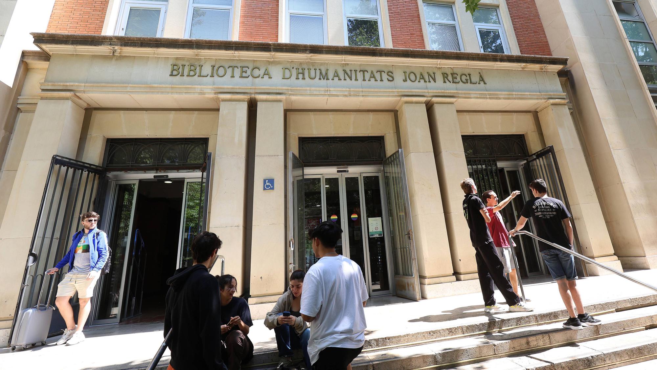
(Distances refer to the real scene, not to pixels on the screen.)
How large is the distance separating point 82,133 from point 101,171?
105cm

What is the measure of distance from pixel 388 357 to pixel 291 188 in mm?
3623

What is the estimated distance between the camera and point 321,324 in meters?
2.06

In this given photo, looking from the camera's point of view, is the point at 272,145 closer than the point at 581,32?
Yes

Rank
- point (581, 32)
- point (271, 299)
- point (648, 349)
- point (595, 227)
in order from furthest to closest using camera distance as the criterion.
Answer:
point (581, 32) → point (595, 227) → point (271, 299) → point (648, 349)

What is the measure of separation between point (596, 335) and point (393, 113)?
19.1ft

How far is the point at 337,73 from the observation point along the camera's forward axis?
7.05 m

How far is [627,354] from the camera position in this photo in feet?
10.7

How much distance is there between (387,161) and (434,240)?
2.28 m

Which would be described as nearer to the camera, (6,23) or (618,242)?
(6,23)

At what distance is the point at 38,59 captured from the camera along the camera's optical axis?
21.4 ft

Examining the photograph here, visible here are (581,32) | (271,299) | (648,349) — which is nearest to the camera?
(648,349)

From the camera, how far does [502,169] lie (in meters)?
8.52

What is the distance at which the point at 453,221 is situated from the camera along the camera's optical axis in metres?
6.46

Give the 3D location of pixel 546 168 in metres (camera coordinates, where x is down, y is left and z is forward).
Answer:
(-0.43, -5.78, 7.71)

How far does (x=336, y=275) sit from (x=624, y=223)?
9122 mm

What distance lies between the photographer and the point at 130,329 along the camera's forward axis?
544 cm

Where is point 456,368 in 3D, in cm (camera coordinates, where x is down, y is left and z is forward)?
(203, -142, 322)

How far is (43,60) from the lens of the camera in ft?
21.4

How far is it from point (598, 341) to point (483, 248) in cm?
158

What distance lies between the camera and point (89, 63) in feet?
21.0

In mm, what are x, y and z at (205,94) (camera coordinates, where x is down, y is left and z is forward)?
(-2048, 2761, 6543)

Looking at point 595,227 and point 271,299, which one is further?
point 595,227
